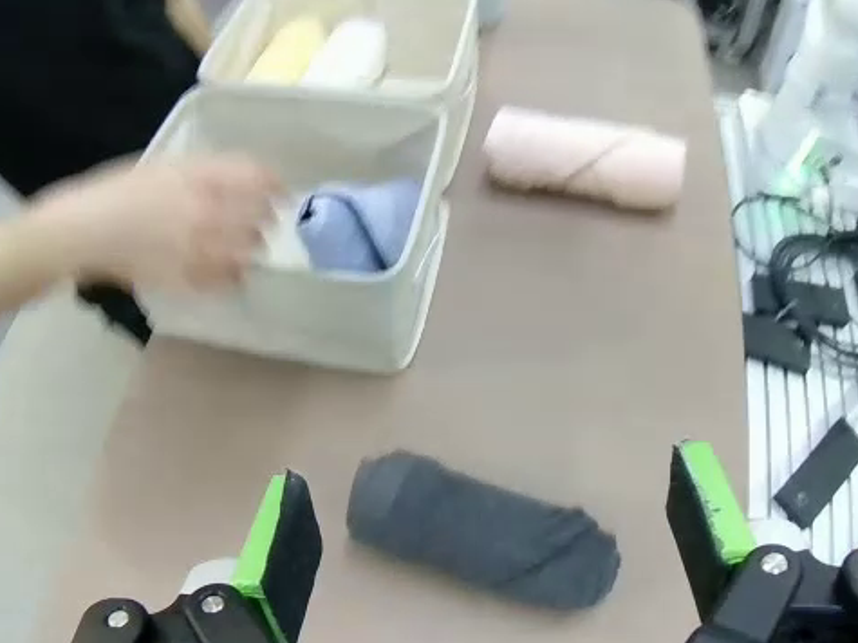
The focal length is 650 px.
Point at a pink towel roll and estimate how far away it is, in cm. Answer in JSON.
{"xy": [627, 165], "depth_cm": 66.7}
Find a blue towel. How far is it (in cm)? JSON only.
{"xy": [354, 226], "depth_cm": 51.0}
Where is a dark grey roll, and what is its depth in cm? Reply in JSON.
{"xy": [530, 551], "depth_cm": 44.1}
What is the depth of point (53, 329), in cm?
169.5
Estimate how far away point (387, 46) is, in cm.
81.6
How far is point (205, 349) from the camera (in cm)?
62.4
